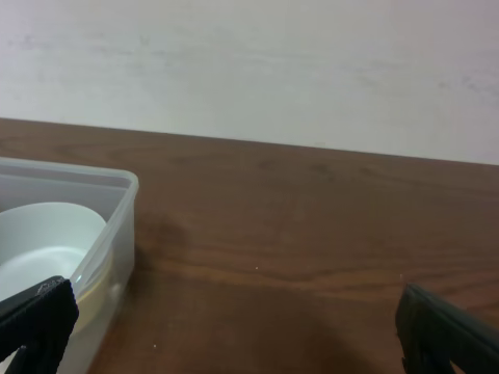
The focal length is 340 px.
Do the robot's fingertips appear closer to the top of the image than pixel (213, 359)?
Yes.

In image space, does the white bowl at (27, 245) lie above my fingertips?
Yes.

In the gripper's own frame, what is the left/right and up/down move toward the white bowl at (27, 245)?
The gripper should go 18.1 cm left and 10.1 cm down.

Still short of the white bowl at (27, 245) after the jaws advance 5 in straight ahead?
yes

